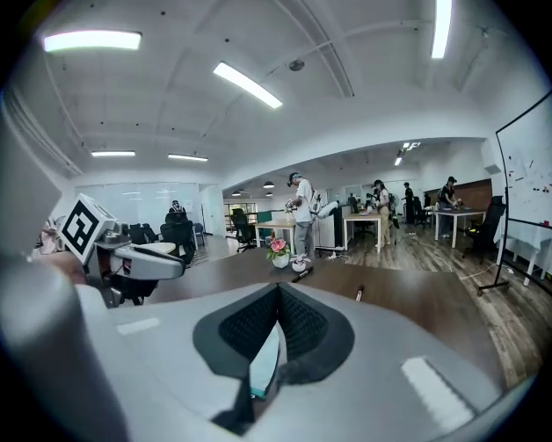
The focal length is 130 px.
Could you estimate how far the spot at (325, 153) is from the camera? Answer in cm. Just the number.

250.9

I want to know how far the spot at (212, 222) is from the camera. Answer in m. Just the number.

5.244

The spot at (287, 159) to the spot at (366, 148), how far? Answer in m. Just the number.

1.803

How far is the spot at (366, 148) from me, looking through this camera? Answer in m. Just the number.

2.045

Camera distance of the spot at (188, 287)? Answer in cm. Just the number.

48.9

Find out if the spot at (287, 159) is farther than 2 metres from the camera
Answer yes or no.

yes

